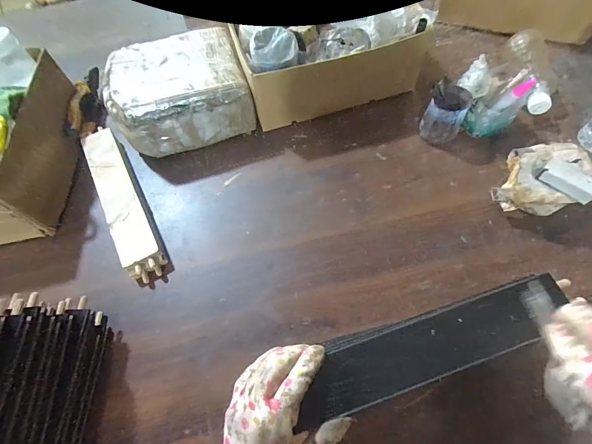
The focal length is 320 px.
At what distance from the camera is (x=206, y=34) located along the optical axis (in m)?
0.58

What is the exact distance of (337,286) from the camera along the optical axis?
0.46 metres

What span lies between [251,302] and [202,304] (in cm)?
7.1

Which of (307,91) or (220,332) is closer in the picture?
(220,332)

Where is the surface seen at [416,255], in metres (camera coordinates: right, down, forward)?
(0.179, 0.050, 0.478)

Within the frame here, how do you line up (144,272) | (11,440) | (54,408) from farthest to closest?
(144,272) > (54,408) > (11,440)

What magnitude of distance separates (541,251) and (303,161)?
0.39 metres

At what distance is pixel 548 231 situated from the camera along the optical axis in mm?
480

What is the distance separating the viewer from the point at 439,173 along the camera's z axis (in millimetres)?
540

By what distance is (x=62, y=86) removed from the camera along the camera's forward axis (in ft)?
1.83

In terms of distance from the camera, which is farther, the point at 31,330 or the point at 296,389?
the point at 31,330

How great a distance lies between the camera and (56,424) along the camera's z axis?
1.169 ft

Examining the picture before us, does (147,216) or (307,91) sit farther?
(307,91)

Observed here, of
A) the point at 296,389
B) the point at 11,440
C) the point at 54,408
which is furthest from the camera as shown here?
the point at 54,408

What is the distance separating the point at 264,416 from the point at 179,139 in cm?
45.2

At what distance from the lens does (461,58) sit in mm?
650

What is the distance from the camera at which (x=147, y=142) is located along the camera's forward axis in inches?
20.87

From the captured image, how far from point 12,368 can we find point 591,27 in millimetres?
1022

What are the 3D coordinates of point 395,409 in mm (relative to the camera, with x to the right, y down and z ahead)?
(118, 224, 385)

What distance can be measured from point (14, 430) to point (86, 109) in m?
0.51

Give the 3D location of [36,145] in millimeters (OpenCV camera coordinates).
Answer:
(-392, -116, 489)

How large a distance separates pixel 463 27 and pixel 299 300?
2.225ft

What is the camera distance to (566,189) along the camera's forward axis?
16.64 inches
